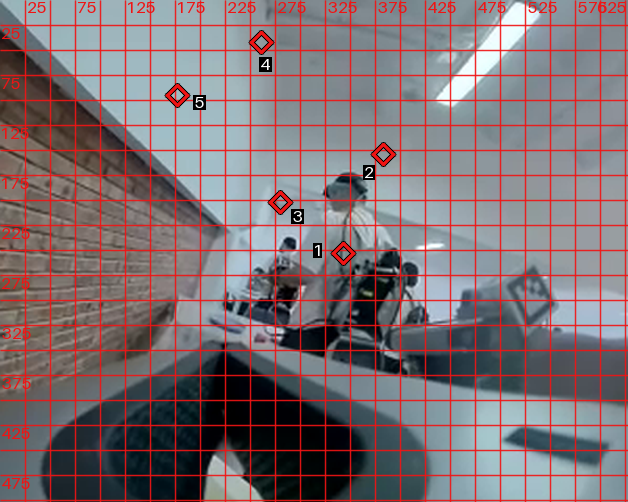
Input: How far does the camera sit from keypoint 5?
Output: 3.2 feet.
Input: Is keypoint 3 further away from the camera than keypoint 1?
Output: Yes.
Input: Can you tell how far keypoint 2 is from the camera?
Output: 11.8 feet.
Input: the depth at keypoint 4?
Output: 6.2 feet.
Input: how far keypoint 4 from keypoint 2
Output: 6.8 feet.
